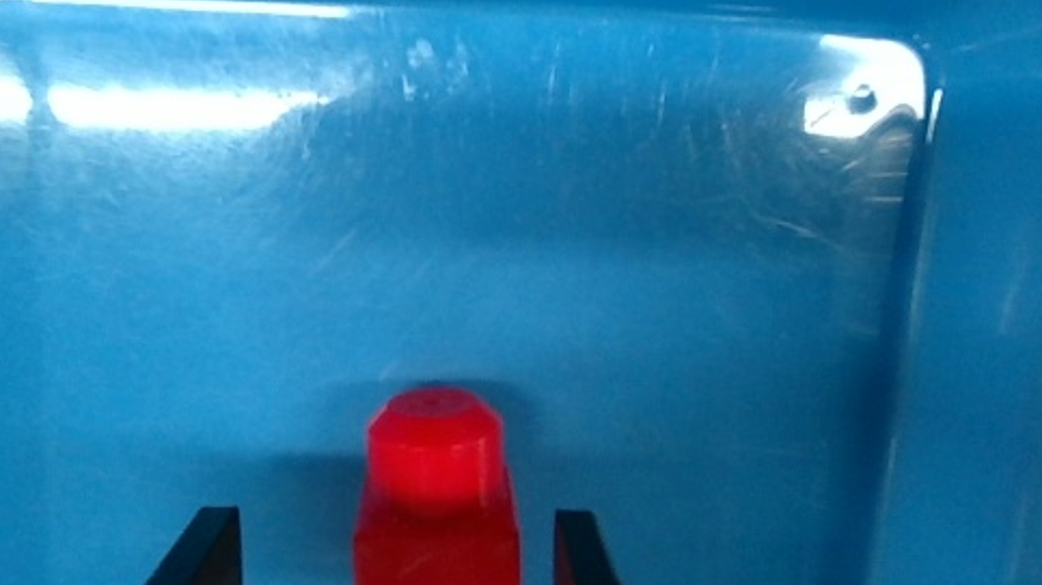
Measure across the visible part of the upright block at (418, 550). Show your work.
True span ≈ 3.1 cm
Edges: (352, 552), (520, 548)
Span in the image = √((520 − 352)² + (552 − 548)²) = 168 px
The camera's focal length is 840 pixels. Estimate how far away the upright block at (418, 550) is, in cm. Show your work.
Distance = focal length × true span / span in the image = 840 × 3.1 / 168 = 15.5 cm
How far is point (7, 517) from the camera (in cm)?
18.7
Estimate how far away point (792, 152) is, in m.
0.17
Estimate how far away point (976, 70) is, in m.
0.16
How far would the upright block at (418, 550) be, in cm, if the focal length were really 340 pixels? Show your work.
Distance = focal length × true span / span in the image = 340 × 3.1 / 168 = 6.3 cm
